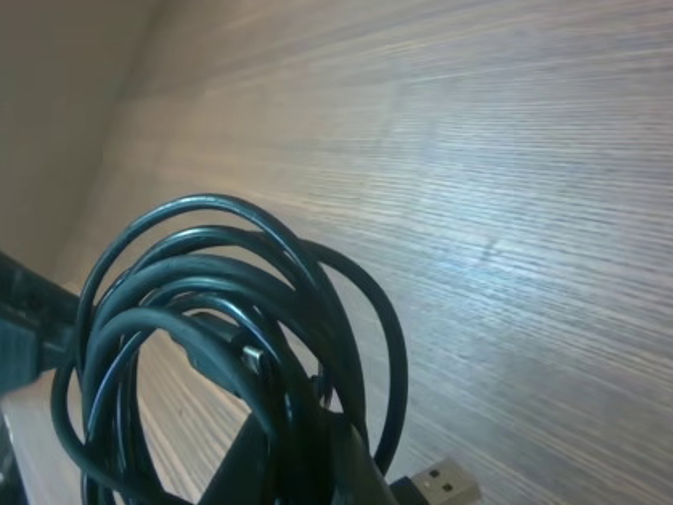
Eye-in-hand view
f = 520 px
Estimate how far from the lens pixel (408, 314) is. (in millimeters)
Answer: 283 mm, roughly.
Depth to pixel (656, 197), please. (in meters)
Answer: It's roughly 0.215 m from the lens.
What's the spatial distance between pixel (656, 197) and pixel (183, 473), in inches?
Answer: 13.8 in or so.
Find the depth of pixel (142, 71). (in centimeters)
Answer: Looks like 75.6 cm.
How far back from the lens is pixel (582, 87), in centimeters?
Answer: Its depth is about 25.1 cm.
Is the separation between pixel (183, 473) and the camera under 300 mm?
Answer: no
